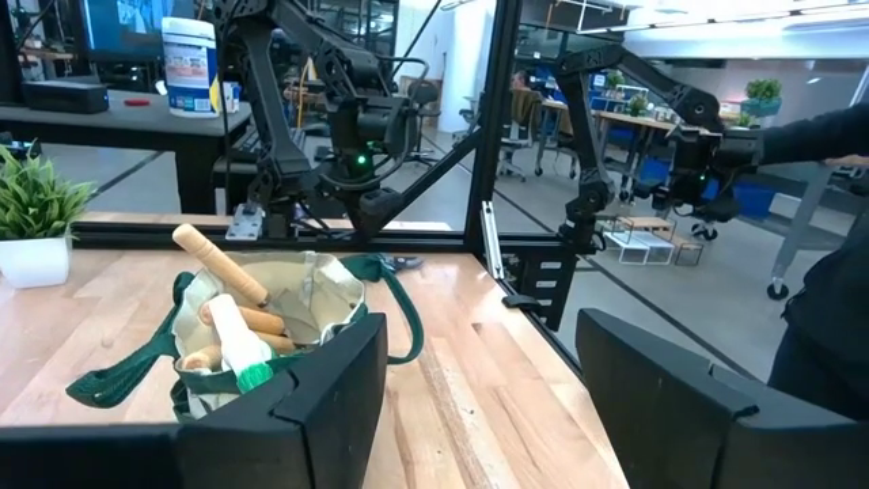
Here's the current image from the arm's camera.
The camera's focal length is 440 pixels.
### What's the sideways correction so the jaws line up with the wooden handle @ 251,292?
It comes to 0.168 m left.

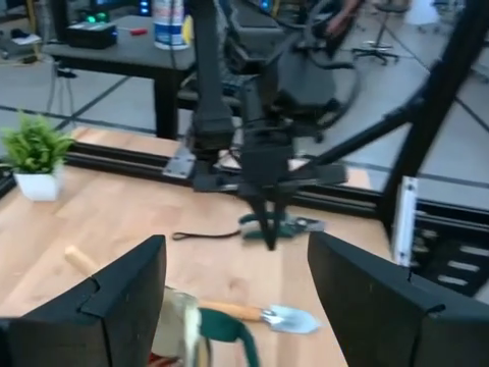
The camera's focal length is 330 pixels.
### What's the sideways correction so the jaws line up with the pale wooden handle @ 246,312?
It comes to 0.046 m right.

